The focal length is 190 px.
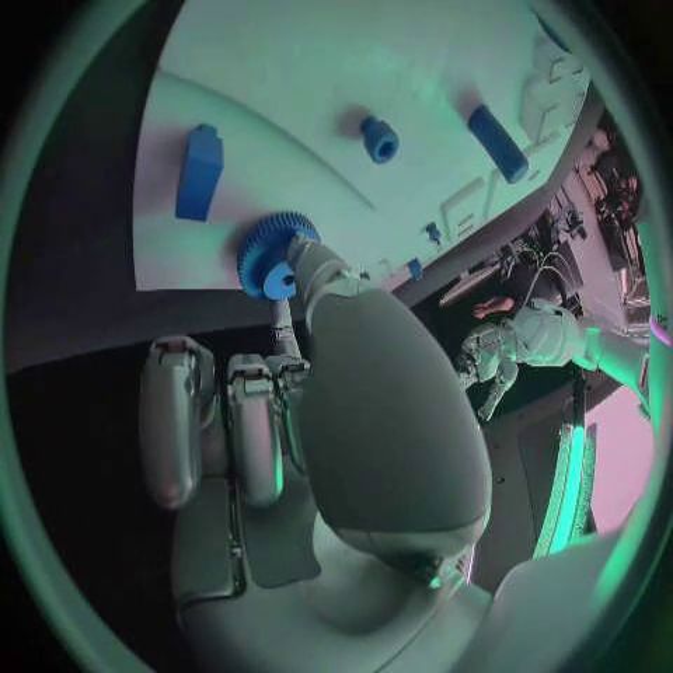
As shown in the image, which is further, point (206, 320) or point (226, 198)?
point (206, 320)

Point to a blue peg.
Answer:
(497, 142)

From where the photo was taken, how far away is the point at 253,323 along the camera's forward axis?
24.8cm

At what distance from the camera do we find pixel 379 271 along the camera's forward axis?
0.256m

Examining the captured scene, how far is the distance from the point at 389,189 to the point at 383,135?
0.058 m

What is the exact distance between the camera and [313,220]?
12.3 cm

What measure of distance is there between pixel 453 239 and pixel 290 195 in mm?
249

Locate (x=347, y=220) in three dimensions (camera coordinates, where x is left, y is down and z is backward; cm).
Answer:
(-1.2, -7.2, -13.6)

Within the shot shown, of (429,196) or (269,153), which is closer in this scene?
(269,153)

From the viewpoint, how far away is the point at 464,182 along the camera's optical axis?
0.424ft

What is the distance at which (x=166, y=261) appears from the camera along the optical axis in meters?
0.087

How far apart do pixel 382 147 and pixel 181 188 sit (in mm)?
79

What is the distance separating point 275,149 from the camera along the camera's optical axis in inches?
2.67

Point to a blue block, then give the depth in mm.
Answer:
[199,170], 43 mm

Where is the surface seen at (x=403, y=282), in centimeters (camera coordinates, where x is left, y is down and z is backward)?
(-14.5, -8.8, -35.9)

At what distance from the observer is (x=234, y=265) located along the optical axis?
12.6 cm

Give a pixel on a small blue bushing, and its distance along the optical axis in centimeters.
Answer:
(377, 139), 5.8 centimeters

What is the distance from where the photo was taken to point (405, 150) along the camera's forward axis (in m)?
0.081

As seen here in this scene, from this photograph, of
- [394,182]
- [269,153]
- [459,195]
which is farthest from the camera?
[459,195]

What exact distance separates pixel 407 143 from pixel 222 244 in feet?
0.392

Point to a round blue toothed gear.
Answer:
(269, 254)
